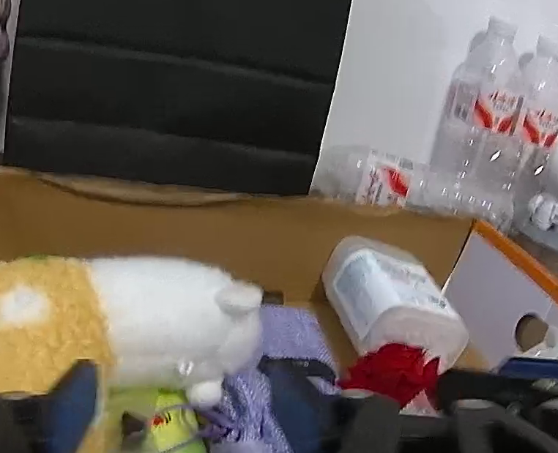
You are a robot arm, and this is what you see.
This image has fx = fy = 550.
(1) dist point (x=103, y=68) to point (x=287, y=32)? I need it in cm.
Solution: 14.4cm.
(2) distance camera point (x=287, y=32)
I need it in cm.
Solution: 40.8cm.
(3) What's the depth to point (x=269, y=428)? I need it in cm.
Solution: 20.7cm.
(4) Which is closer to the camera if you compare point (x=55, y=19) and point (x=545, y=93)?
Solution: Point (x=55, y=19).
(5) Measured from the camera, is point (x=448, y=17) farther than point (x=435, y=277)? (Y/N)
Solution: Y.
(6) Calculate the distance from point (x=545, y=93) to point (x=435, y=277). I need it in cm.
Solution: 30.5cm.
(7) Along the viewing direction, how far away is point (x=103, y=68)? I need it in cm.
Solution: 39.1cm.
